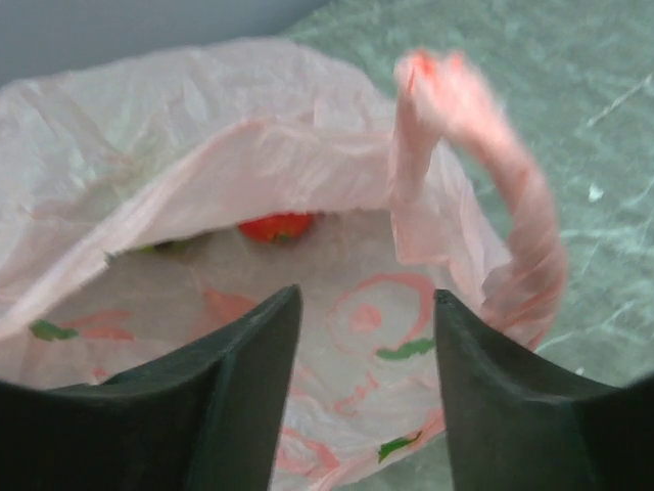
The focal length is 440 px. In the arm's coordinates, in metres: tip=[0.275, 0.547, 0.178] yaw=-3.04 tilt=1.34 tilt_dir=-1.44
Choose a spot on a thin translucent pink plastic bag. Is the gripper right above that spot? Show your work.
Thin translucent pink plastic bag: pixel (130, 153)
Where the gripper would land: (401, 382)
Offset right in the picture ~ -0.133 m
Offset up in the picture ~ 0.097 m
Picture right, in the arm's axes = (cos(yaw), sin(yaw)) = (cos(-3.04), sin(-3.04)) = (-0.995, -0.101)
Picture up, in the arm's axes = (-sin(yaw), cos(yaw)) = (0.101, -0.995)
Move = offset right * picture right + offset up * picture up = -0.133 * (-0.995, -0.101) + 0.097 * (0.101, -0.995) = (0.142, -0.083) m
Goal = tip + move = (0.275, 0.547) + (0.142, -0.083) = (0.417, 0.464) m
Length of the move = sqrt(0.142**2 + (-0.083)**2) = 0.164 m
Lined up (within 0.02 m)? 0.164 >= 0.02, so no
